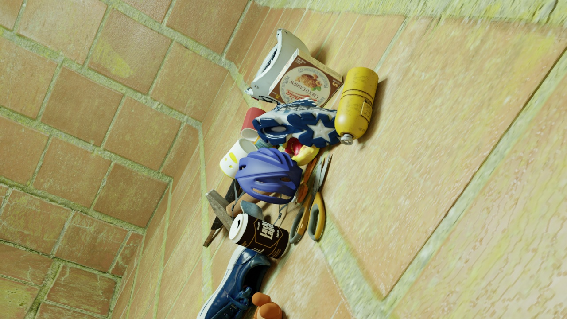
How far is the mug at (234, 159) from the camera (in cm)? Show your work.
Edge pixels: (250, 141), (224, 173)
Physical span parallel to the image plane ≈ 13.0 cm
Span in the image = √((250 − 224)² + (173 − 141)²) = 41 px
Focal length ≈ 410 px
Depth = focal length × physical span / span in the image = 410 × 13.0 / 41 = 130.0 cm
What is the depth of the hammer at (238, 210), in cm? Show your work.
Edge pixels: (213, 232), (271, 192)
Physical span parallel to the image plane ≈ 19.7 cm
Span in the image = √((271 − 213)² + (232 − 192)²) = 70 px
Depth = focal length × physical span / span in the image = 410 × 19.7 / 70 = 115.4 cm
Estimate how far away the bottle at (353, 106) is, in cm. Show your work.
Edge pixels: (365, 67), (346, 145)
Physical span parallel to the image plane ≈ 16.8 cm
Span in the image = √((365 − 346)² + (145 − 67)²) = 80 px
Depth = focal length × physical span / span in the image = 410 × 16.8 / 80 = 86.1 cm
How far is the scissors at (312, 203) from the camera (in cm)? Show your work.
Edge pixels: (328, 152), (295, 244)
Physical span parallel to the image plane ≈ 22.0 cm
Span in the image = √((328 − 295)² + (244 − 152)²) = 98 px
Depth = focal length × physical span / span in the image = 410 × 22.0 / 98 = 92.0 cm
